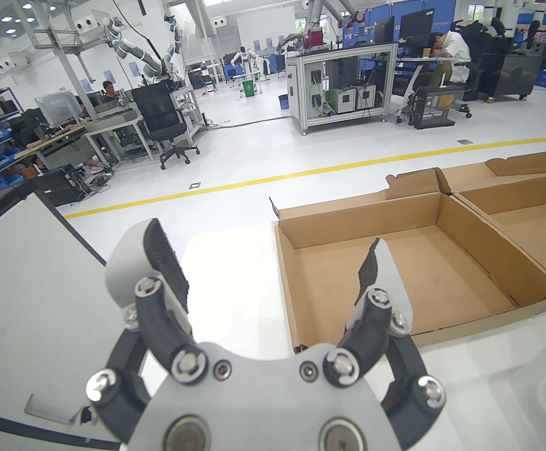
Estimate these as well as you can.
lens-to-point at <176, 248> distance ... 1.57 metres
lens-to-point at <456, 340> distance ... 0.24 metres
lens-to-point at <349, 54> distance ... 2.35 metres
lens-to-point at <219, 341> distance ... 0.30 metres
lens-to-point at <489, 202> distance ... 0.36 metres
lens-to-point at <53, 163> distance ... 2.53 metres
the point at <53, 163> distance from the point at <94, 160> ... 0.75 metres
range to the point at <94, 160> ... 3.24 metres
